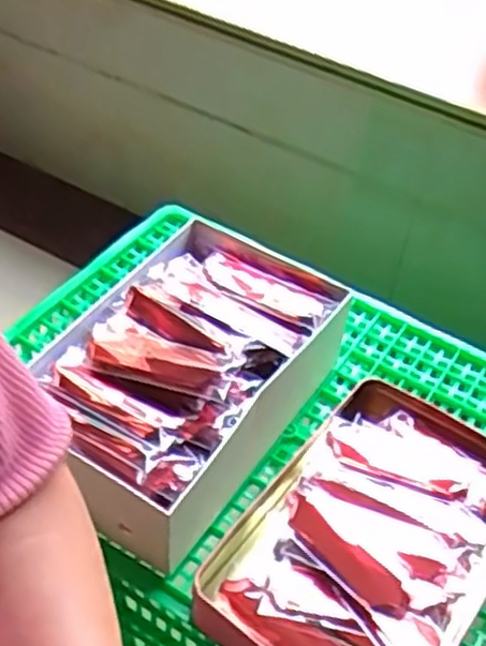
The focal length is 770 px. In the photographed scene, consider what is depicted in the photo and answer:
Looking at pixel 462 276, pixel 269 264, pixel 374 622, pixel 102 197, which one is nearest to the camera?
pixel 374 622

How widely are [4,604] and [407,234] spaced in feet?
3.658

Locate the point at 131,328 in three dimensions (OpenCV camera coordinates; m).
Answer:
(-0.109, 0.006, 0.756)

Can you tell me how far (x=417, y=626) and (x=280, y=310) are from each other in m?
0.335

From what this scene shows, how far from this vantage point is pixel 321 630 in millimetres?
612

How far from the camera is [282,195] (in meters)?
1.458

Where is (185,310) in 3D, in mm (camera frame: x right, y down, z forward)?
(-56, -11, 756)

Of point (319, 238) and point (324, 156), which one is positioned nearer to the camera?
point (324, 156)

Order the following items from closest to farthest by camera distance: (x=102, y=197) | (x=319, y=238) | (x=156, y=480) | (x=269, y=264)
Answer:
(x=156, y=480) < (x=269, y=264) < (x=319, y=238) < (x=102, y=197)

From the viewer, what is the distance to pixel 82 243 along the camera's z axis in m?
1.829

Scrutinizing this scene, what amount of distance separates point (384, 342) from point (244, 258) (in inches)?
7.78

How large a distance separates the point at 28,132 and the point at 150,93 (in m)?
0.387

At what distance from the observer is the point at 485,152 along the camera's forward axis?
1.127 metres

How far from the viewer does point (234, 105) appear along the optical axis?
138.2cm

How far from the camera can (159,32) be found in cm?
138.4

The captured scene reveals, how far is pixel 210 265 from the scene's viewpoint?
822mm

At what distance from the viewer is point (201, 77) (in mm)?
1378

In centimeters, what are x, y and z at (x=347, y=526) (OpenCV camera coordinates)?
(9.2, 18.1, 66.8)

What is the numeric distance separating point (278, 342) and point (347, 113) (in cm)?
61.7

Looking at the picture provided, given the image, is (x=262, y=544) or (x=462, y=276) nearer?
(x=262, y=544)

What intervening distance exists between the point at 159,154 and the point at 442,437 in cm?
100.2

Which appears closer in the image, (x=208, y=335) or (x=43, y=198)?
(x=208, y=335)

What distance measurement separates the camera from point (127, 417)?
68.6cm
